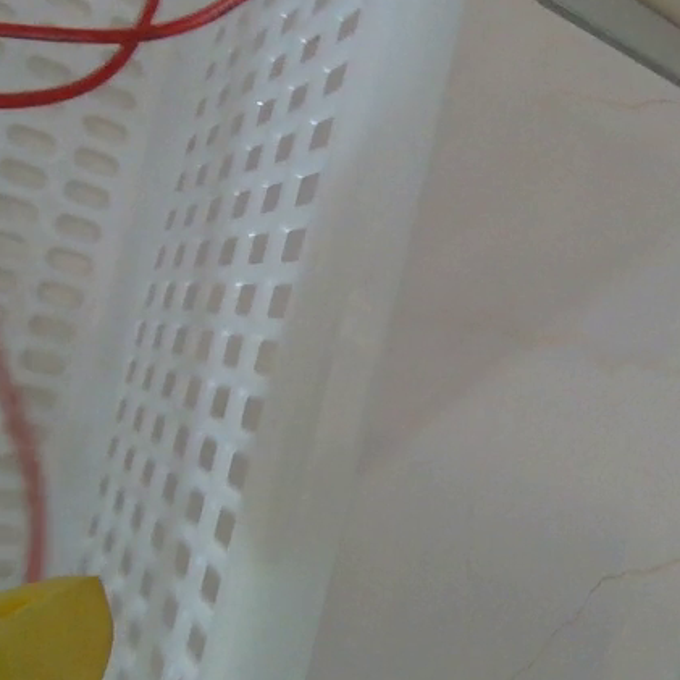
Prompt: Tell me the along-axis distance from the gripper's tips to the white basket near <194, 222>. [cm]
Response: About 8.2 cm

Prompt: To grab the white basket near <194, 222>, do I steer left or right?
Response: Left

